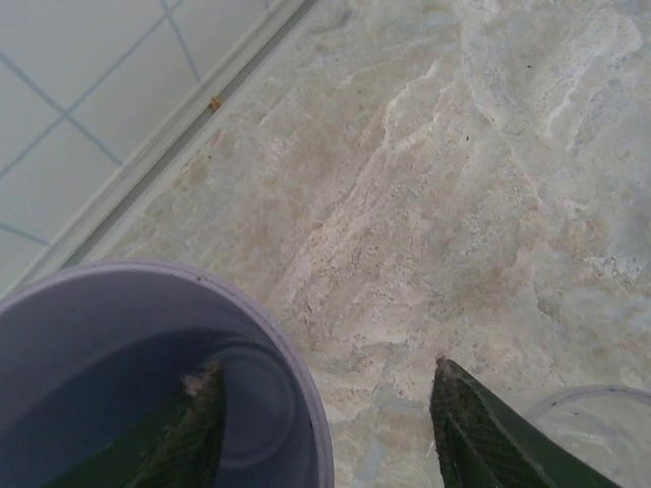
Q: Say the depth of the spot at pixel (201, 467). In cm, please.
A: 8.1 cm.
Q: From where this photo was taken, how far away is the spot at pixel (424, 133) in cm?
A: 23.9 cm.
Q: Quick one: depth of the spot at pixel (406, 250) in cm?
A: 22.0 cm.
Q: Let me know the depth of the spot at pixel (481, 446). In cm, please.
A: 6.9 cm.
Q: Would the spot at pixel (415, 187) be more than 50 cm from the camera in this shot? Write 1 for yes and 0 for no.
A: 0
Q: For the spot at pixel (32, 316) and the spot at pixel (565, 297), which is farther from the camera?
A: The spot at pixel (565, 297).
